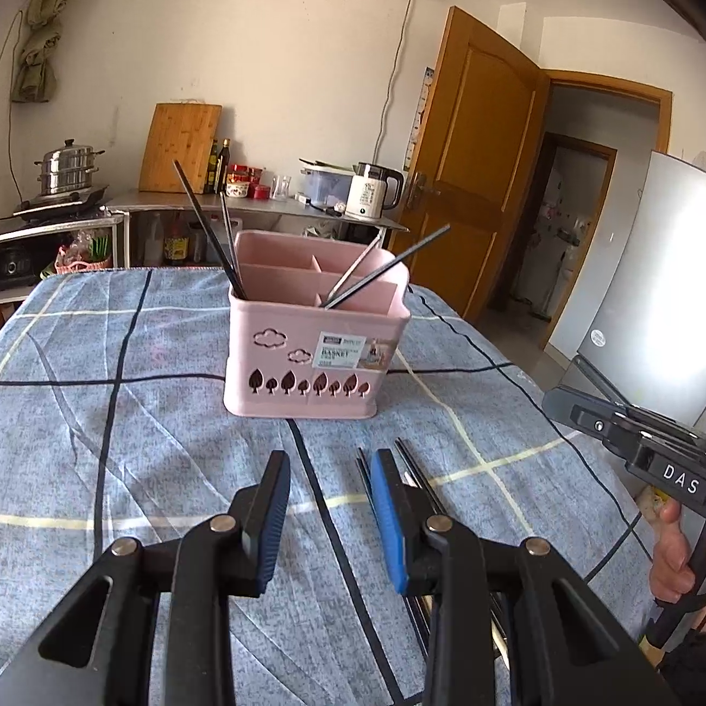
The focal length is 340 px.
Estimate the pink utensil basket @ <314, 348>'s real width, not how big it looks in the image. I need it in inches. 5.5 in
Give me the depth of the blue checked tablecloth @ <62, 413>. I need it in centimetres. 22.7 cm
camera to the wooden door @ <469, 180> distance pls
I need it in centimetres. 133.1 cm
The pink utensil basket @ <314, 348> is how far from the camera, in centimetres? 26.5 cm
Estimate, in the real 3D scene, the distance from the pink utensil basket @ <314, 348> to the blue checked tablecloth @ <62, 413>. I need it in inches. 9.3 in
